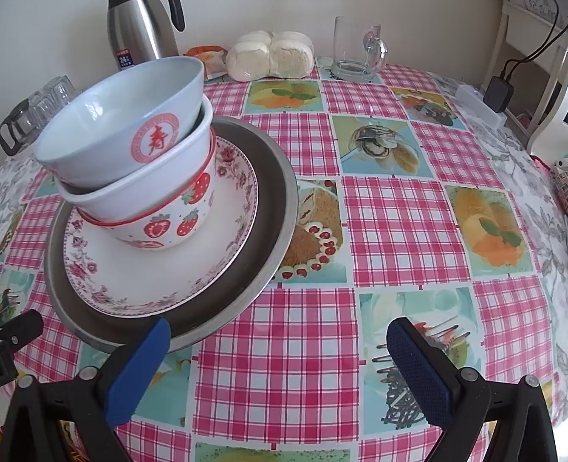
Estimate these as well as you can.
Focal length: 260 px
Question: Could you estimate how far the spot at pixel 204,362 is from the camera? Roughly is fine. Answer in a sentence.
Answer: The depth of the spot at pixel 204,362 is 17cm.

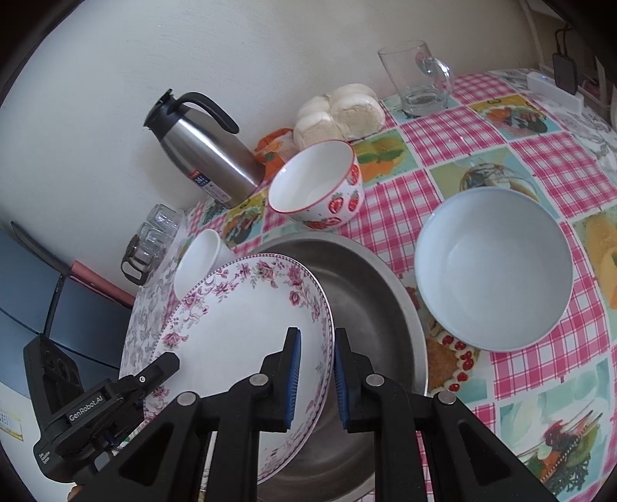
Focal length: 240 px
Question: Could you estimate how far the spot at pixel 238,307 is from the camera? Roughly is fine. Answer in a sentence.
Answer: The depth of the spot at pixel 238,307 is 20cm.

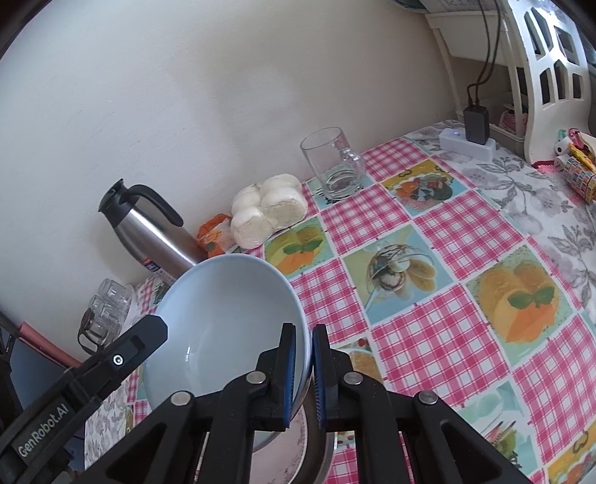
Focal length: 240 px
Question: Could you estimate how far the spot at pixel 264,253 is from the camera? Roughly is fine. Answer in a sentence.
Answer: The depth of the spot at pixel 264,253 is 44cm.

